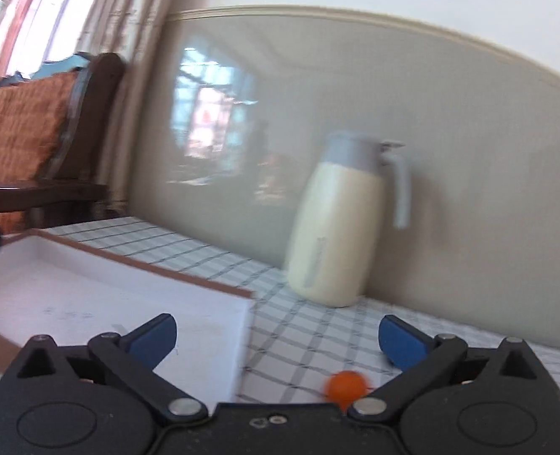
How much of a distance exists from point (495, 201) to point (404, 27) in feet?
1.28

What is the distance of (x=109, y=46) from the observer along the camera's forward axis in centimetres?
65.3

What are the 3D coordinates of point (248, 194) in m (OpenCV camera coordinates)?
(-0.066, -0.070, 0.652)

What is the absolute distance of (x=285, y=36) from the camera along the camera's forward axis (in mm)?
594

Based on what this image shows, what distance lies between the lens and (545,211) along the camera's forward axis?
45.8cm

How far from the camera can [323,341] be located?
1.205 ft

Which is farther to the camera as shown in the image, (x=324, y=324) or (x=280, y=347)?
(x=324, y=324)

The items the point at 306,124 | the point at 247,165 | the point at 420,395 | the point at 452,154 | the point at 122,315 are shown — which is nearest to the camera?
the point at 420,395

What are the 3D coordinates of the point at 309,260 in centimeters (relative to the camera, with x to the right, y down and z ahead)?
(4.4, 5.0, 47.0)

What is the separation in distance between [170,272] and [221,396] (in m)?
0.17

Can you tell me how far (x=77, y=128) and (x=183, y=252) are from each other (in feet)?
1.34

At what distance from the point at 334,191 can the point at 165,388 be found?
1.385 feet

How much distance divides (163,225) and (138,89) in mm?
355

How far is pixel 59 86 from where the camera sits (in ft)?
1.96

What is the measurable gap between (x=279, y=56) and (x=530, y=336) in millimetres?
807

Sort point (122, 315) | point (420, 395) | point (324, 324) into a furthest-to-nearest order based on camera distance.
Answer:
point (324, 324) → point (122, 315) → point (420, 395)

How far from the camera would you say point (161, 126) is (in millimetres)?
709

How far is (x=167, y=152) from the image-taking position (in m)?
0.71

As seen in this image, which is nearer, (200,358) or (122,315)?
(200,358)

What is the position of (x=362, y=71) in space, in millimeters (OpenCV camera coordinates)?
(162, -311, 554)

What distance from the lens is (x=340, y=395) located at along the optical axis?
0.779 feet

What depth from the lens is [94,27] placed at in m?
0.66

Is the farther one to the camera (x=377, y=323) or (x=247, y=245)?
(x=247, y=245)
